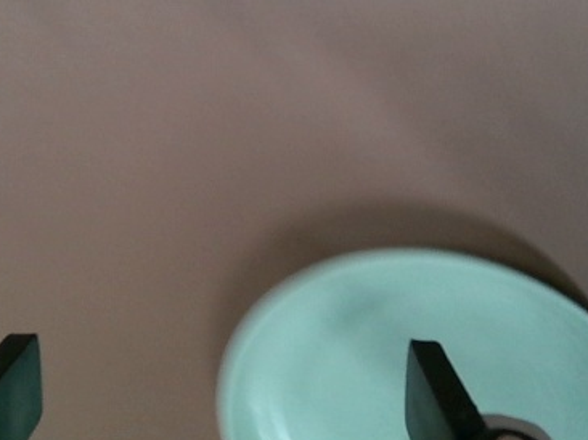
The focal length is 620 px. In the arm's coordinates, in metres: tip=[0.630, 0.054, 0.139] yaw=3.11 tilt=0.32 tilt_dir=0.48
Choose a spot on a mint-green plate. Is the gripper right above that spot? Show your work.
Mint-green plate: pixel (314, 362)
Going straight down, the gripper lands at: (324, 196)
Gap right in the picture ≈ -0.004 m
Gap up in the picture ≈ -0.088 m
Picture right, in the arm's axes = (cos(yaw), sin(yaw)) = (cos(3.11), sin(3.11)) = (-1.000, 0.032)
Picture up, in the arm's axes = (-sin(yaw), cos(yaw)) = (-0.032, -1.000)
Move = gap right · picture right + gap up · picture up = -0.004 · (-1.000, 0.032) + (-0.088) · (-0.032, -1.000) = (0.007, 0.088) m
Target = tip + move = (0.630, 0.054) + (0.007, 0.088) = (0.637, 0.142) m
Length of the move = √(0.007² + 0.088²) = 0.088 m
Lined up (within 0.02 m)? 0.088 ≥ 0.02, so no
